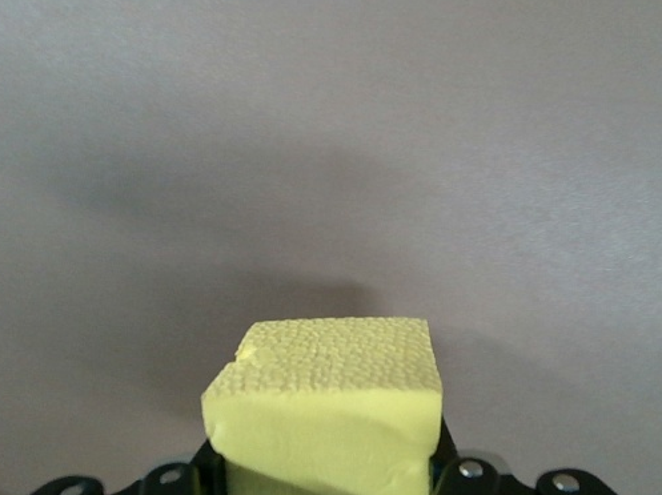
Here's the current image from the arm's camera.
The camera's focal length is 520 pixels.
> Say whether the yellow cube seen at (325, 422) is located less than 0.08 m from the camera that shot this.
no
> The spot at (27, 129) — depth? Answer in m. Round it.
around 0.23 m
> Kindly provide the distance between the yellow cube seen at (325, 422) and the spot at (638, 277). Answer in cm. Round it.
around 15 cm
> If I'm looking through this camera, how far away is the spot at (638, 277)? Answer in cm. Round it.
around 20 cm
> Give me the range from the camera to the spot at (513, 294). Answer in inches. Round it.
around 8 in
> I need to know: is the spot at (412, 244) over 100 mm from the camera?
yes
